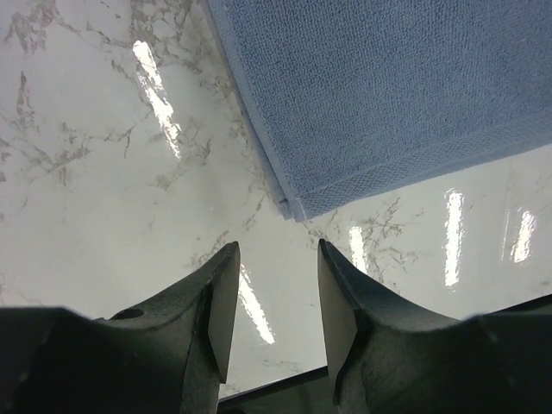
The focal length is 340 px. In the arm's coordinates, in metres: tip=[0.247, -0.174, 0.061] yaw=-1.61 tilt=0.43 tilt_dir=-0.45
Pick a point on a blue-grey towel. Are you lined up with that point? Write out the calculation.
Blue-grey towel: pixel (371, 97)
Where the gripper would land: (261, 197)
Offset right in the image ≈ 0.059 m
Offset up in the image ≈ 0.055 m
Image right, in the arm's axes = (cos(yaw), sin(yaw)) = (cos(-1.61), sin(-1.61)) = (-0.039, -0.999)
Image up, in the arm's axes = (-sin(yaw), cos(yaw)) = (0.999, -0.039)
Move = offset right × image right + offset up × image up = 0.059 × (-0.039, -0.999) + 0.055 × (0.999, -0.039) = (0.053, -0.061) m
Target = tip + move = (0.247, -0.174) + (0.053, -0.061) = (0.300, -0.235) m
Distance to move = √(0.053² + (-0.061)²) = 0.081 m
Lined up (within 0.02 m)? 0.081 ≥ 0.02, so no
